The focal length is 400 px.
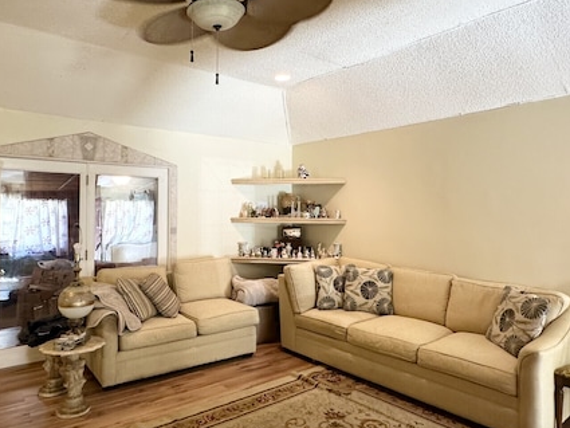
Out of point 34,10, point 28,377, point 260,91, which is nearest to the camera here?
point 34,10

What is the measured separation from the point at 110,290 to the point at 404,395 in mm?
2669

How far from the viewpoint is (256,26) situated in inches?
99.5

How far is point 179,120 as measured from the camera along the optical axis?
4.59 metres

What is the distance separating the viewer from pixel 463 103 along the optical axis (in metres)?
3.84

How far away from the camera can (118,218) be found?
4416 mm

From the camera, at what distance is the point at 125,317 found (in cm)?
341

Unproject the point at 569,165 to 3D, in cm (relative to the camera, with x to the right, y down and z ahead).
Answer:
(226, -39, 333)

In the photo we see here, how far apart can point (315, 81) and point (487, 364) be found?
3.06m

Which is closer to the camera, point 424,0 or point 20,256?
point 424,0

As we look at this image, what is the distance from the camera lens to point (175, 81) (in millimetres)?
3937

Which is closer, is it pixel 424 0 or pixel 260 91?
pixel 424 0

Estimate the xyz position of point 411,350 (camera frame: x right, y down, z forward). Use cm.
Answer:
(98, 106, 326)

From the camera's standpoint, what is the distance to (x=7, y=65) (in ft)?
10.5

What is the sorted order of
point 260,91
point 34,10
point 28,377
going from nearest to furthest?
point 34,10 < point 28,377 < point 260,91

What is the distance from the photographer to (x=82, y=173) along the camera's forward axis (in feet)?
13.6

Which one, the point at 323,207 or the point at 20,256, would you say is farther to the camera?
the point at 323,207

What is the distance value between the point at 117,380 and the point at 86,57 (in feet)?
9.08

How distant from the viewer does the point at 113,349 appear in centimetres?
336

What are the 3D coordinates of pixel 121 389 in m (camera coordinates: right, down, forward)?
(-1.40, 1.49, 3.44)

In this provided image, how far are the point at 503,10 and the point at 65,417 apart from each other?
14.1 feet

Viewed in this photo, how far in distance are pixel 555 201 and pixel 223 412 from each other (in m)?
3.12

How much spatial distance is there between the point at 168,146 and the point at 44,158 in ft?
4.34
